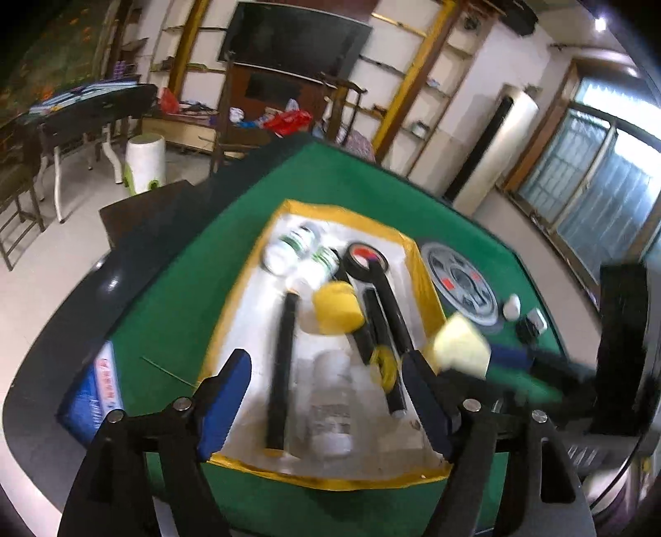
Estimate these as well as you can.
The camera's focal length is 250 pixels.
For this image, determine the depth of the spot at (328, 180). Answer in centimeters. The spot at (328, 180) sits about 49.1 cm away.
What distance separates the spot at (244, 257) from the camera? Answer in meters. The camera is 0.261 m from the spot at (244, 257).
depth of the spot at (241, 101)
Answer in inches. 73.4 in or so.
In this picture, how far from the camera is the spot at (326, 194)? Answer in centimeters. 43.9 cm or so.
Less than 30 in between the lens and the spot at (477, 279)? yep
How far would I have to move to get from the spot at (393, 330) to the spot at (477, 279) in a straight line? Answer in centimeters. Straight line: 32.5 cm.
